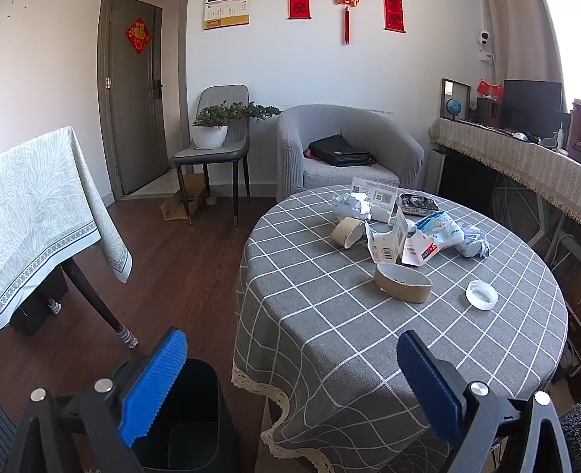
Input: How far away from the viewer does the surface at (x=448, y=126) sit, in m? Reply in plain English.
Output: 1.38 metres or so.
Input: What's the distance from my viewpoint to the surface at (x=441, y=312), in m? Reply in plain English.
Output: Depth: 0.22 metres.
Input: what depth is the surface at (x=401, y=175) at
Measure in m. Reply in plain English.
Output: Estimated at 1.22 metres.
